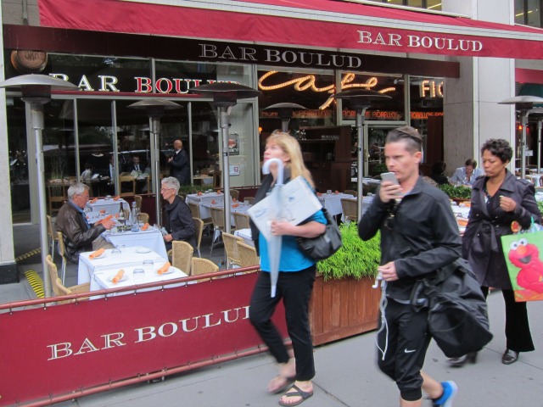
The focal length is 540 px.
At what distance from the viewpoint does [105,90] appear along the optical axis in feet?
43.4

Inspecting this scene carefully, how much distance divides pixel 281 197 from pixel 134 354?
165 centimetres

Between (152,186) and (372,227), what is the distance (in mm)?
11726

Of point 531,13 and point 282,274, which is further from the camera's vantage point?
point 531,13

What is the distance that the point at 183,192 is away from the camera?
1170 centimetres

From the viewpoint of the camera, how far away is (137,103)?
9.07m

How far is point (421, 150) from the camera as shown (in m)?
2.87

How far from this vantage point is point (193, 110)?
14.5 meters

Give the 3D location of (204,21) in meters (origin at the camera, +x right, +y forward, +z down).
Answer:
(-0.80, 6.46, -2.19)

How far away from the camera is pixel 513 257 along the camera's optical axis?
3.98m

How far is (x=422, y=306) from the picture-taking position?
278 cm

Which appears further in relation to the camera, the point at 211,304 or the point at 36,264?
the point at 36,264

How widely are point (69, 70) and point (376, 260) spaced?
1058 centimetres

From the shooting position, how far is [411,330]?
9.12 ft

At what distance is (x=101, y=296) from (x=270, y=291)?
4.47 ft

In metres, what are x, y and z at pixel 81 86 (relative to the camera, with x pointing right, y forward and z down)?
(-4.57, 12.91, -2.82)

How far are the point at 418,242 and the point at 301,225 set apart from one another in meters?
0.78

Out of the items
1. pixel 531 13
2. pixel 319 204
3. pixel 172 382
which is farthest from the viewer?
pixel 531 13

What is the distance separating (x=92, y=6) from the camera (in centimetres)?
584

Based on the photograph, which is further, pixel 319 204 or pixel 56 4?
pixel 56 4

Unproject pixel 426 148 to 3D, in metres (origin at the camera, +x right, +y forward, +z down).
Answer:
(5.04, 17.50, -1.78)

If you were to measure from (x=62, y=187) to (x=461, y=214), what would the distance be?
9770 millimetres

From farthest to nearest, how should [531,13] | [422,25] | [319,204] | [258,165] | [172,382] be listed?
1. [531,13]
2. [258,165]
3. [422,25]
4. [172,382]
5. [319,204]
